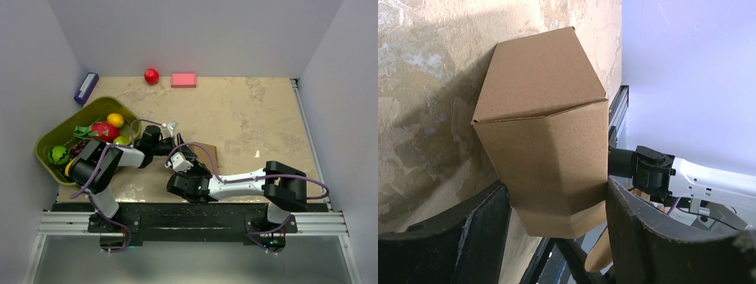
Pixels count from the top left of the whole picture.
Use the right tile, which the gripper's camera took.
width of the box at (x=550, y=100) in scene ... 6.6 cm
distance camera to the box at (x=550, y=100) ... 10.9 cm
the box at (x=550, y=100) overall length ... 14.8 cm
